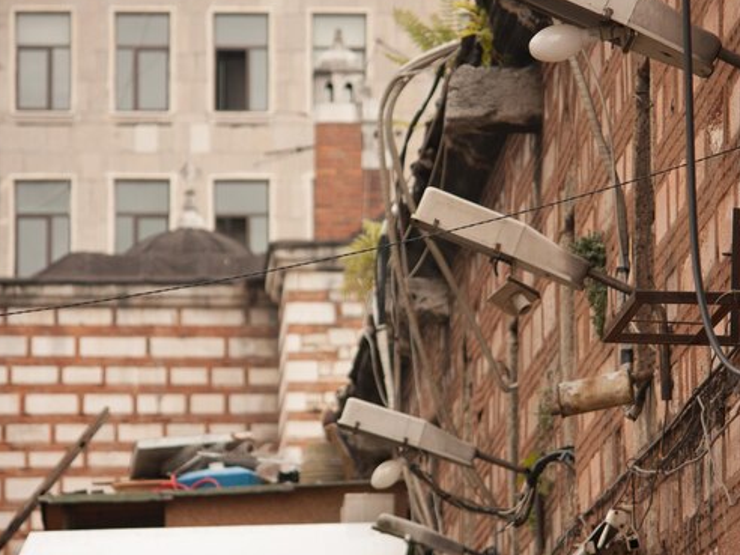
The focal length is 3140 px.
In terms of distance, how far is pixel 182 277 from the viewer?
49.4 m

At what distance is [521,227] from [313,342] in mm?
30481

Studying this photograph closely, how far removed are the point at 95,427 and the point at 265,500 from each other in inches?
319

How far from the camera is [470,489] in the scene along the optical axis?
24734 mm

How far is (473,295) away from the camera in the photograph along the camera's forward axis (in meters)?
23.6

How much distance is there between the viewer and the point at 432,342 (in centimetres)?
2733

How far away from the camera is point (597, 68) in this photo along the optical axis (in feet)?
56.1

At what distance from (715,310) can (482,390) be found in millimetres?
10695

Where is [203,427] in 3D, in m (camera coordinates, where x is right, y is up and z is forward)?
(-2.54, -2.30, 48.06)

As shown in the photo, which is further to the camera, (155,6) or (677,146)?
(155,6)

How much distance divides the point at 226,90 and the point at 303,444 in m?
16.2

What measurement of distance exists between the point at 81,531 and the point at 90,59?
35176 millimetres

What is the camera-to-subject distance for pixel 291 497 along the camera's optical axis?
1118 inches

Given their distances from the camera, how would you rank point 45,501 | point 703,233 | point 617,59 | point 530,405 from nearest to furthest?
point 703,233, point 617,59, point 530,405, point 45,501

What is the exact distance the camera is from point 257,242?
5849 cm

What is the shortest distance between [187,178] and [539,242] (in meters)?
43.5

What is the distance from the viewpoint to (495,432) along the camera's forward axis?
2267cm

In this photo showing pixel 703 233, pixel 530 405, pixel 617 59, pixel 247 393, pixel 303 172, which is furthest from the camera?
pixel 303 172

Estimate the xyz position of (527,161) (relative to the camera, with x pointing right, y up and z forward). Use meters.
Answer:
(1.01, 0.75, 20.24)

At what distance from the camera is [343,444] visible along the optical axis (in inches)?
1261

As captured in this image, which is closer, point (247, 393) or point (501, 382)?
point (501, 382)

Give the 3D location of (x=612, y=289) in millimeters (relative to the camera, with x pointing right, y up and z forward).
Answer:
(1237, -61, 15982)

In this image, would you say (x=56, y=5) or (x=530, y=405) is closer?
(x=530, y=405)
